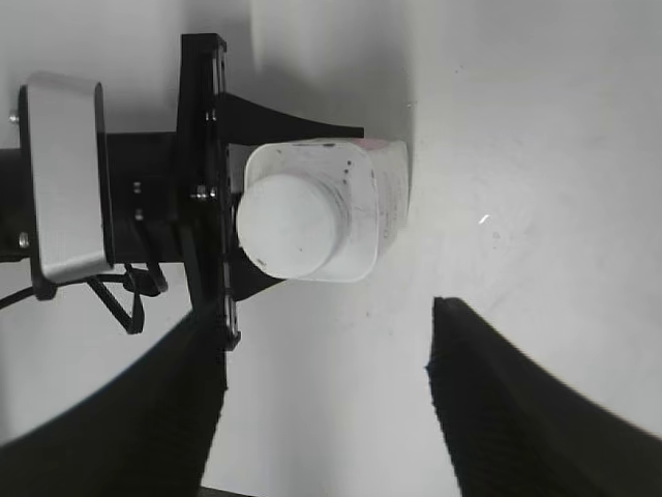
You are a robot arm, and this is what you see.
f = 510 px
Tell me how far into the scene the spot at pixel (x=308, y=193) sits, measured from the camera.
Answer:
7.0 inches
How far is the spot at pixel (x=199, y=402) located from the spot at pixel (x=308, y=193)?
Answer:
3.7 inches
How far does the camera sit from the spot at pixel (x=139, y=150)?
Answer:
9.1 inches
